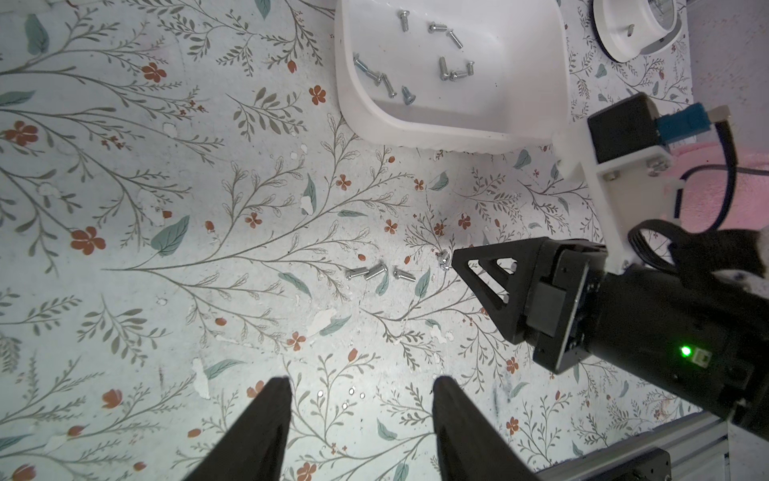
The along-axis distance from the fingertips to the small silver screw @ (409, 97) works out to 24.6 cm.
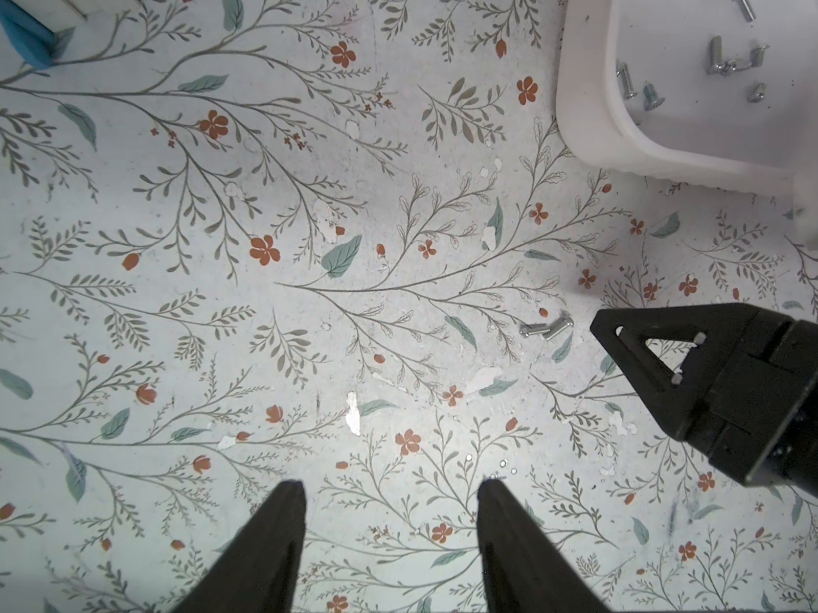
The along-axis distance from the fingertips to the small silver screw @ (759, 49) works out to 23.7 cm.
